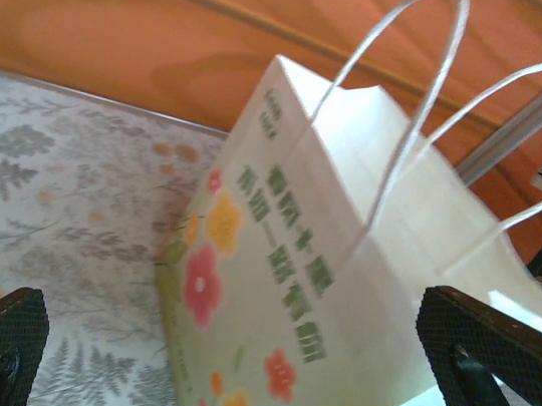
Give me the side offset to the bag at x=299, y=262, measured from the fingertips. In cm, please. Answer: right: 3.8
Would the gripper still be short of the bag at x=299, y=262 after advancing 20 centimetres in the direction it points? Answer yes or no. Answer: No
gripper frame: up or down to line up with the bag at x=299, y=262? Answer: down
